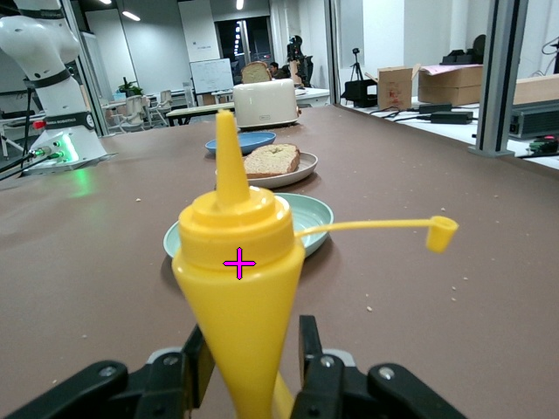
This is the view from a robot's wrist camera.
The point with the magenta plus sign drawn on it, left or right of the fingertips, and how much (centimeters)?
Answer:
left by 0.2 cm
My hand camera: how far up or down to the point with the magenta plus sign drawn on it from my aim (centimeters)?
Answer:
up by 5.2 cm
